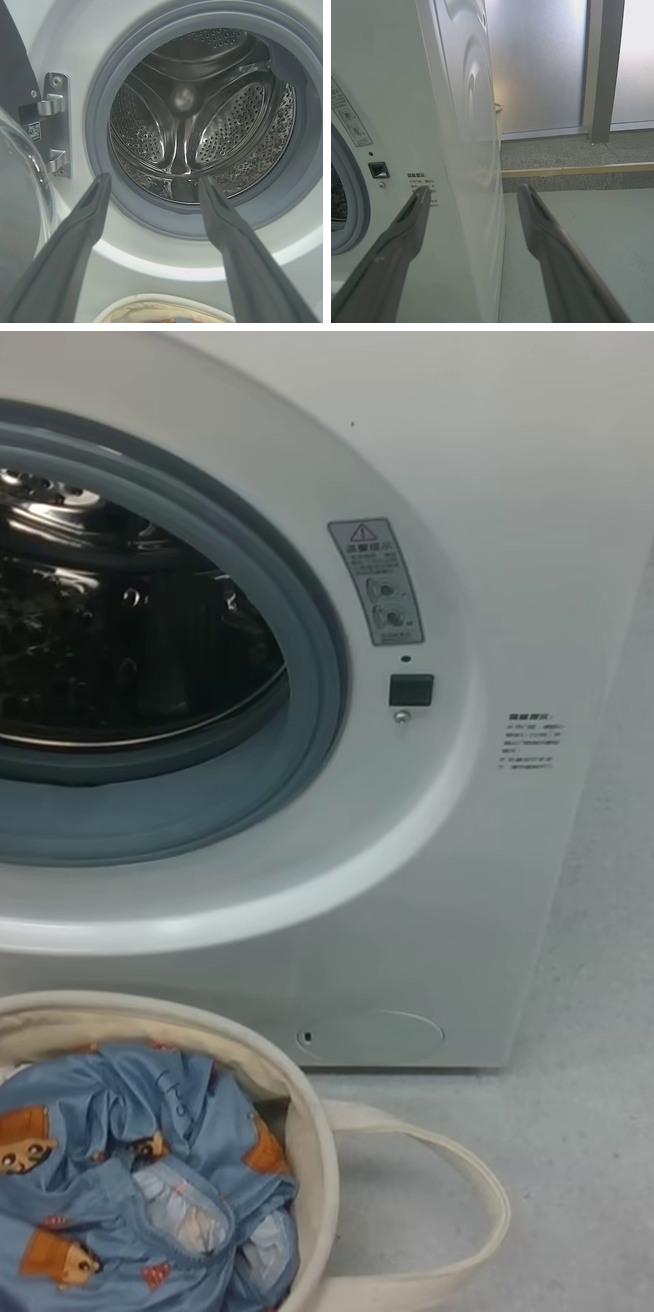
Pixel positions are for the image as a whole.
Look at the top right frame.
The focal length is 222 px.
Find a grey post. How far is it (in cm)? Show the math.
Position in the image: (599, 67)
Edges: (585, 70), (617, 72)
Apparent size = √((617 - 585)² + (72 - 70)²) = 32 px
True size ≈ 14.2 cm
Depth = focal length · true size / apparent size = 222 · 14.2 / 32 = 98.5 cm
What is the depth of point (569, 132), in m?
1.135
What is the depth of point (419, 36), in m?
0.187
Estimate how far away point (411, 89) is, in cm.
20.8
